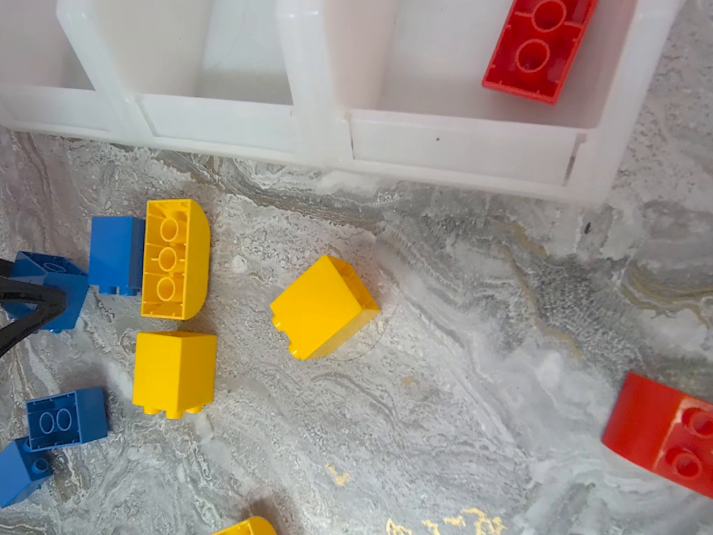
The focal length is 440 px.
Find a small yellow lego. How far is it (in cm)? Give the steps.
Position in the image: (175, 357)
Endpoints: (134, 373), (214, 377)
Apparent size = sqrt((214 - 134)**2 + (377 - 373)**2) = 80 px
Actual size ~ 4.4 cm
Distance from the camera = focal length * actual size / apparent size = 440 * 4.4 / 80 = 24.2 cm
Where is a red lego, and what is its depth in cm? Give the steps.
Position in the image: (701, 445)
Endpoints: (672, 480), (705, 402)
Apparent size = sqrt((705 - 672)**2 + (480 - 402)**2) = 85 px
Actual size ~ 3.1 cm
Distance from the camera = focal length * actual size / apparent size = 440 * 3.1 / 85 = 16.0 cm
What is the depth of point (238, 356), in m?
0.27
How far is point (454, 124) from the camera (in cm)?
17.7
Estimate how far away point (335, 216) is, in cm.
24.5
